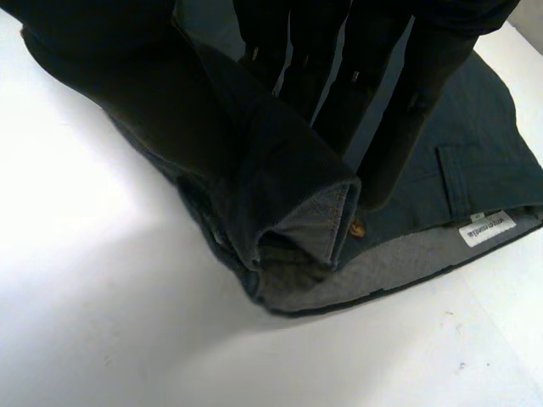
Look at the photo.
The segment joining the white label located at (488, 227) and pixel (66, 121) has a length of 13.4 inches.
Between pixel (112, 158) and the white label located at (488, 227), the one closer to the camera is pixel (112, 158).
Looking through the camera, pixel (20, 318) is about 6.0 inches away.
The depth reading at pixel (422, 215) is 10.7 inches.
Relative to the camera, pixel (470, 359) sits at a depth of 8.9 inches.
